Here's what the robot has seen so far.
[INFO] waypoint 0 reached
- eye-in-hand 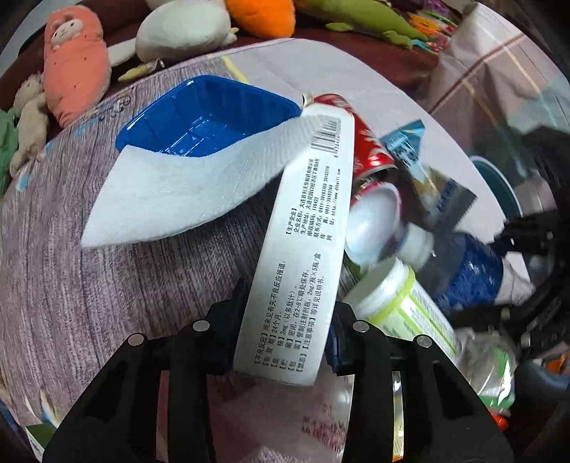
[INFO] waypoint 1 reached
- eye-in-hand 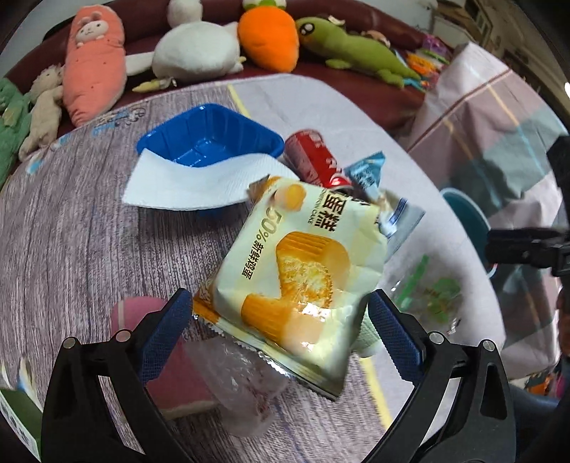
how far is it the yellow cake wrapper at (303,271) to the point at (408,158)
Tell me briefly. Estimated: 34.5 cm.
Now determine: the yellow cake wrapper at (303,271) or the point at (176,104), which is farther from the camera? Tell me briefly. The point at (176,104) is more distant.
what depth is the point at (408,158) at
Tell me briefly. Around 32.6 cm.
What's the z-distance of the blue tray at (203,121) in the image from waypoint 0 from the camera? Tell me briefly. That's 21.8 cm.
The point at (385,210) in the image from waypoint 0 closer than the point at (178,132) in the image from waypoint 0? yes
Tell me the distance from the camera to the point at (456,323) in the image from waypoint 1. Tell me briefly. Its depth is about 18.3 cm.
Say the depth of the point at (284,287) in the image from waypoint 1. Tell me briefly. Its depth is about 10.3 cm.
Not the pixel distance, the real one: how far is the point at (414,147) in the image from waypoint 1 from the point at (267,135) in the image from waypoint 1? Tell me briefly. 46.8 cm
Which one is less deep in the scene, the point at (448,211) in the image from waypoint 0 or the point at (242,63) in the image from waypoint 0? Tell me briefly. It's the point at (448,211) in the image from waypoint 0.
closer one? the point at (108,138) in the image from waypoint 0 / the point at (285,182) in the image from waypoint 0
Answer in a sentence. I'd say the point at (285,182) in the image from waypoint 0.
